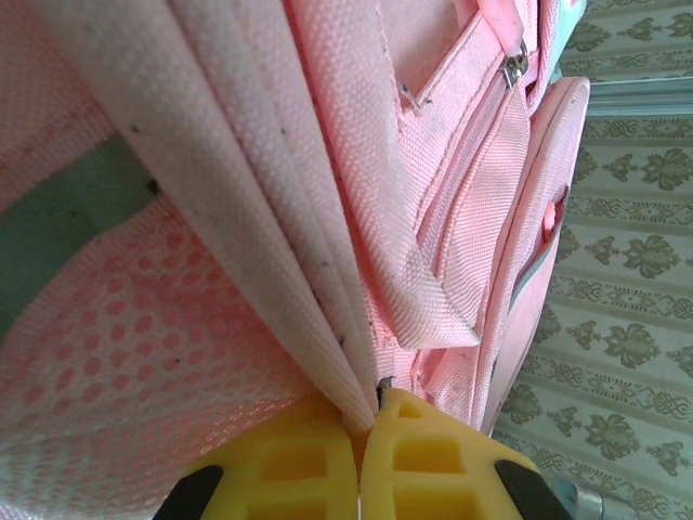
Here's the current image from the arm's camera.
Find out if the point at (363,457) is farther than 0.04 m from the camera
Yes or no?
yes
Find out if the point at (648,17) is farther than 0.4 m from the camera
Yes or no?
yes
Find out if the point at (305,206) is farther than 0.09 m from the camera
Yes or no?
no
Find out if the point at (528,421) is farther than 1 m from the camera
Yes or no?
no
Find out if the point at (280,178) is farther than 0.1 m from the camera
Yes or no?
no
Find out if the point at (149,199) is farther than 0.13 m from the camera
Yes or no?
no
